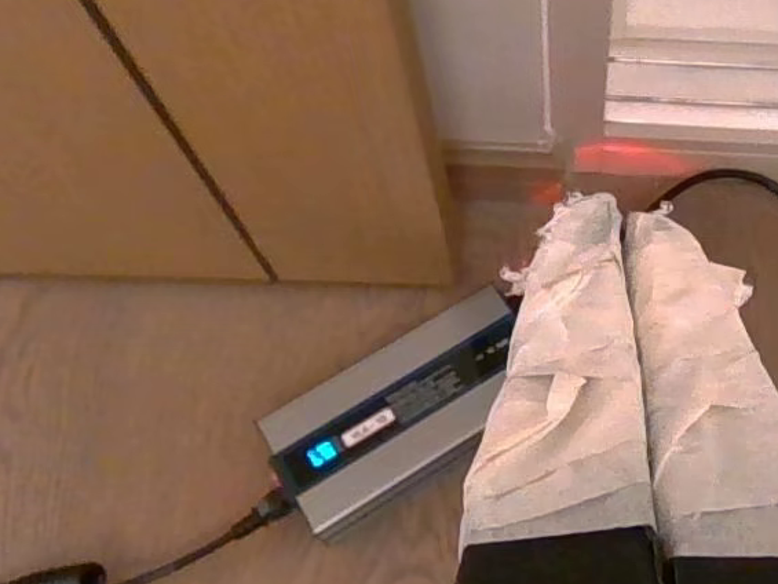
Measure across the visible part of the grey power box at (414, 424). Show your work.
Physical size ≈ 10.5 cm
Edge pixels: (372, 354), (439, 466)
Apparent size = √((439 - 372)² + (466 - 354)²) = 131 px
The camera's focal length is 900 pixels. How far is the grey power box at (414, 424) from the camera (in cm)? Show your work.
Depth = focal length · physical size / apparent size = 900 · 10.5 / 131 = 72.1 cm
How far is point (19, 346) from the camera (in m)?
0.781
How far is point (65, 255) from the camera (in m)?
0.744
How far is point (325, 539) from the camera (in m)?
0.676
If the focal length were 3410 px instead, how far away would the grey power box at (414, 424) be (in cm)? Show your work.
Depth = focal length · physical size / apparent size = 3410 · 10.5 / 131 = 273.3 cm
